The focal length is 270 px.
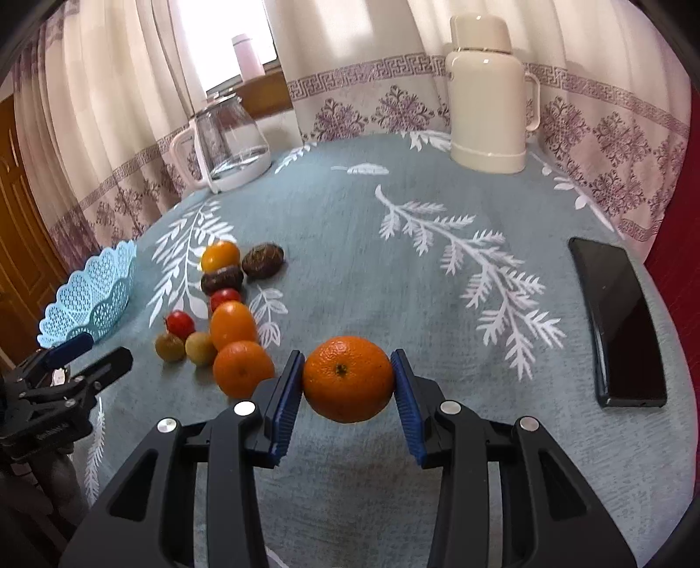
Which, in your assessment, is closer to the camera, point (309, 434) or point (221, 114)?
point (309, 434)

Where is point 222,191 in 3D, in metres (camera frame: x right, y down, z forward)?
(-0.262, -0.204, 0.496)

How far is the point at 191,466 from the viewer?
0.059 meters

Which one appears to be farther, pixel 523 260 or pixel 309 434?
pixel 523 260

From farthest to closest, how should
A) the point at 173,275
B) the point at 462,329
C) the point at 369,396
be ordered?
the point at 173,275 > the point at 462,329 > the point at 369,396

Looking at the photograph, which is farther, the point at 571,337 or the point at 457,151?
the point at 457,151

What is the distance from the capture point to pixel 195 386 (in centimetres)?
17.3

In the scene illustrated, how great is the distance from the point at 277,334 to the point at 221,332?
0.043 meters

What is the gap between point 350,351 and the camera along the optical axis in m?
0.108

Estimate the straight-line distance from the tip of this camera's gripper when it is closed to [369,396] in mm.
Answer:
30

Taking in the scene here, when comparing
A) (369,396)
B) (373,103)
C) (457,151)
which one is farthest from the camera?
(373,103)

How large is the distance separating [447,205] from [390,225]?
0.073 meters

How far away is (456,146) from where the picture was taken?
34.3 centimetres

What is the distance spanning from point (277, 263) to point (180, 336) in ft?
0.379

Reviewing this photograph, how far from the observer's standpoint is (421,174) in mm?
339

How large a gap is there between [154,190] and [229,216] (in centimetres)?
59.9

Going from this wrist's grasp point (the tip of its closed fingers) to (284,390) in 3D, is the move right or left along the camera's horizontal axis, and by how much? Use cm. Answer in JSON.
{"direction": "left", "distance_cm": 2.4}

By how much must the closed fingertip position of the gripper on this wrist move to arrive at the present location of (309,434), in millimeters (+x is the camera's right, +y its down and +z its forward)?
(-23, 47, 7)

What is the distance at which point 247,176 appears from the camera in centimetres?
48.7

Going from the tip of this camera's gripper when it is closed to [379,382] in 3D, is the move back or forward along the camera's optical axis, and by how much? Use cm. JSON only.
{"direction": "back", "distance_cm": 2.6}

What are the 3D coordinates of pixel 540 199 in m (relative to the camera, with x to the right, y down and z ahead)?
(0.235, -0.109, 0.252)

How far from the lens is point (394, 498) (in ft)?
0.331

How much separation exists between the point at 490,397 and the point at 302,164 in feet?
1.562

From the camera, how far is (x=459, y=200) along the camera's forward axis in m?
0.275

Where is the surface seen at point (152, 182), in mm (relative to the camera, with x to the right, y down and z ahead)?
(-650, -353, 669)

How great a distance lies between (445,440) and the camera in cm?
6.6
